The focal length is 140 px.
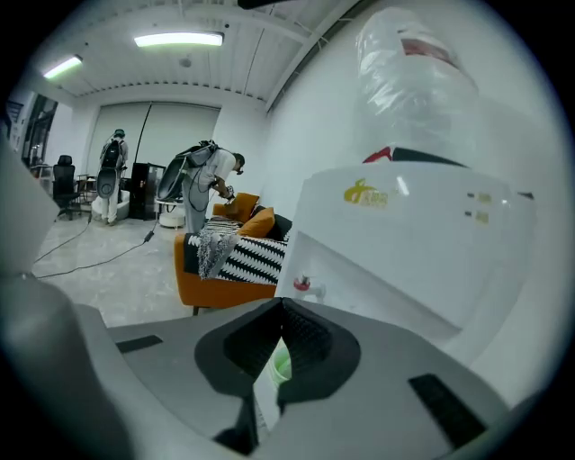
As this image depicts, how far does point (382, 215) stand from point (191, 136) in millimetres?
3458

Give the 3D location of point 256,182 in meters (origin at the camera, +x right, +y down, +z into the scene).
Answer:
(-0.601, -0.918, 2.494)

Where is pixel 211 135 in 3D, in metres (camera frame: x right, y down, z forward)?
(-1.540, -1.956, 2.254)

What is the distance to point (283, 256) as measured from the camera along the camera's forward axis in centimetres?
66.4

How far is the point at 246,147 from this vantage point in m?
2.407

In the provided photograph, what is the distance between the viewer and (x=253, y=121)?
2346mm

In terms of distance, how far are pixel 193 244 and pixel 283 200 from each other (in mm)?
861

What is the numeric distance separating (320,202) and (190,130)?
3447 mm

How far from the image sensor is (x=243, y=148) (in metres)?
2.396

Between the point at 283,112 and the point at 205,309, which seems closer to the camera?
the point at 205,309

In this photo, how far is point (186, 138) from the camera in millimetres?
2092

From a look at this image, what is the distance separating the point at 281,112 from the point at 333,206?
2.350 meters

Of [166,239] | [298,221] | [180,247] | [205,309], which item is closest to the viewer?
[298,221]

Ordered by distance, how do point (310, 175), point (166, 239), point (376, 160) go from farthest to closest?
point (166, 239), point (310, 175), point (376, 160)

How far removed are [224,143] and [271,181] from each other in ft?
5.427

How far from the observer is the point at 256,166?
2515mm

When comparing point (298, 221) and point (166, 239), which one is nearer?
point (298, 221)

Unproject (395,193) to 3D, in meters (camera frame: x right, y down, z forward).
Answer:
(0.094, -0.031, 0.099)

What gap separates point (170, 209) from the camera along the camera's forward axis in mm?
2137

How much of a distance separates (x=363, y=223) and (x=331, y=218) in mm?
46

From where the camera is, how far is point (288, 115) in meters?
1.405

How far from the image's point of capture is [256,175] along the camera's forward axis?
2.545 meters

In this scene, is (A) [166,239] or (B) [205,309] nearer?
(B) [205,309]
